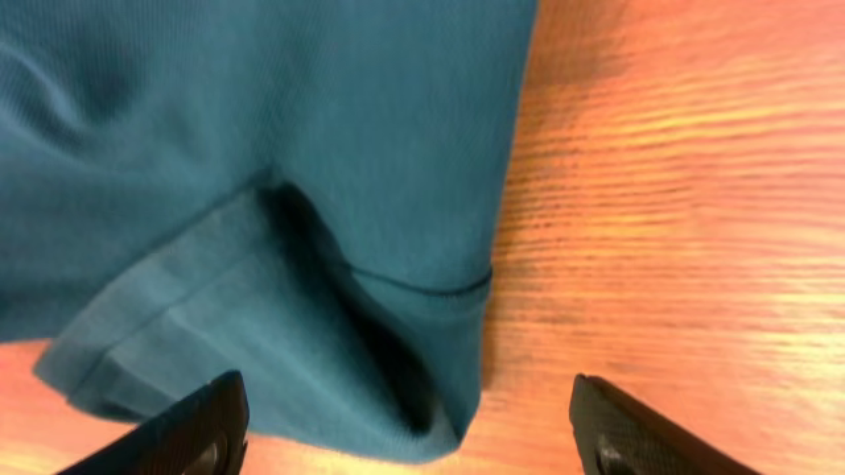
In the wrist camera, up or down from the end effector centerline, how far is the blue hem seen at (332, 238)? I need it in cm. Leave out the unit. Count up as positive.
1.3
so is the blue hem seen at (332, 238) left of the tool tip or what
Yes
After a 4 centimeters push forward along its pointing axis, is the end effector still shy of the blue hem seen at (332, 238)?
Yes
